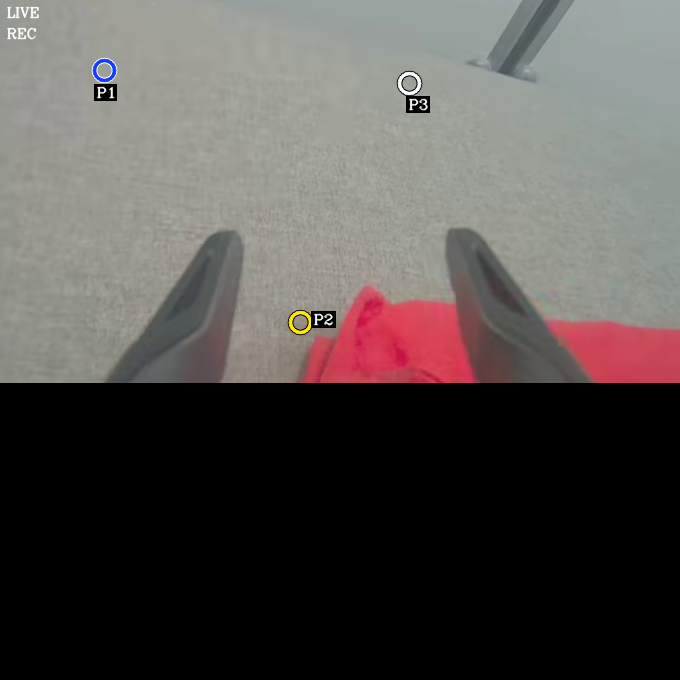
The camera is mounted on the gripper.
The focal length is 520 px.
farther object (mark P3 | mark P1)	Mark P3.
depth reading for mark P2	173 mm.
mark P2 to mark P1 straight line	150 mm.
